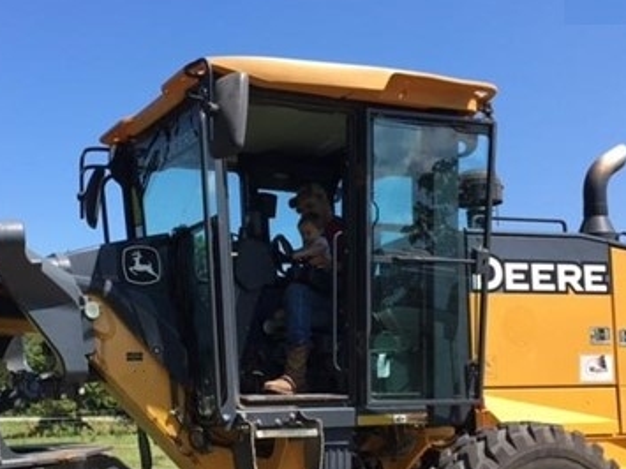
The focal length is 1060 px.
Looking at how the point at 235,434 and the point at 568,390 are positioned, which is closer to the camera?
the point at 235,434

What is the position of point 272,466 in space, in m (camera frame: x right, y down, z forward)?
(-0.23, 1.36, 6.17)

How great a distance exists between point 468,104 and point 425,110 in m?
0.27

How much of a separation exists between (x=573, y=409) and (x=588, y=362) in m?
0.34

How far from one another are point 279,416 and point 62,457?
127 centimetres

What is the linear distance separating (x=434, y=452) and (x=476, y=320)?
2.91ft

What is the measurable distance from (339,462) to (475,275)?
4.68 feet

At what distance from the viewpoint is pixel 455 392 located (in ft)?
21.4

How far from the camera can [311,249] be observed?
6.63 m

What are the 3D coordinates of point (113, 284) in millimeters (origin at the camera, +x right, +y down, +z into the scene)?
(-1140, 286, 6030)

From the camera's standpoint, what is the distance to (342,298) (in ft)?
20.9

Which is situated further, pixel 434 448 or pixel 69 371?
pixel 434 448

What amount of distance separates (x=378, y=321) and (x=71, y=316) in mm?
1798

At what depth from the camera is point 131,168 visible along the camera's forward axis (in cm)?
711

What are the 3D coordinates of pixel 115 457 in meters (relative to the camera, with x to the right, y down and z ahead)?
(-1.06, 1.20, 5.59)

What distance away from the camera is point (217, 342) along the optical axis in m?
5.80

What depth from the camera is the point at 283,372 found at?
6.39 meters

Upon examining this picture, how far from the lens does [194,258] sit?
244 inches

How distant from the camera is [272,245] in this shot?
268 inches

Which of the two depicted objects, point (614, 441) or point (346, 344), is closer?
point (346, 344)

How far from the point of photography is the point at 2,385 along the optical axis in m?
6.39
